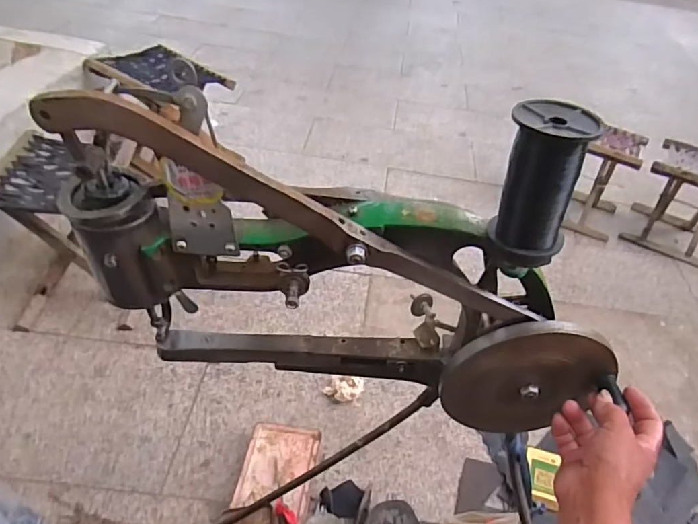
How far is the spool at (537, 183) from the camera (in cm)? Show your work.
Opposite edges: (561, 101), (527, 267)
Actual size ≈ 12.2 cm
Size in pixels = sqrt((561 - 527)^2 + (267 - 101)^2) = 169 px
Focal length ≈ 510 px
Depth = focal length * actual size / size in pixels = 510 * 12.2 / 169 = 36.8 cm
